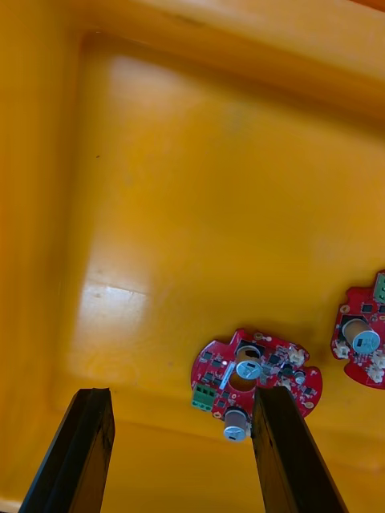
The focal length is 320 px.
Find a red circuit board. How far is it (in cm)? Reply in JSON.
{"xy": [212, 365], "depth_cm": 22.5}
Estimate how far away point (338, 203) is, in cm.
17.2
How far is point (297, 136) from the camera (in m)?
0.16
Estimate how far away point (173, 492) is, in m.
0.24
